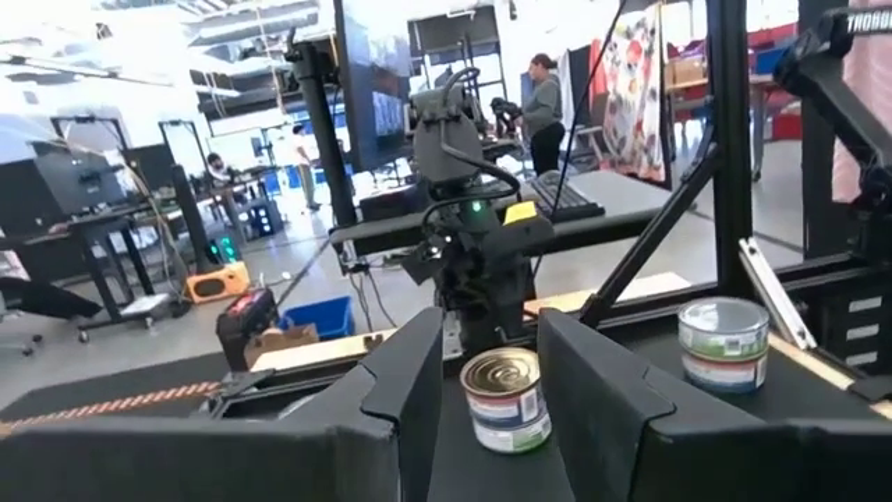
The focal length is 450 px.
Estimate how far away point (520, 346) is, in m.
0.620
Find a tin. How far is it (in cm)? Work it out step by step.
Location: (499, 375)
Opposite edges: (495, 349), (515, 451)
Span in pixels = √((515 - 495)² + (451 - 349)²) = 104 px
Real span ≈ 10.6 cm
Depth = focal length · real span / span in pixels = 450 · 10.6 / 104 = 45.9 cm
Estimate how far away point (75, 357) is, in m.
3.490
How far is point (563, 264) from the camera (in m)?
1.009
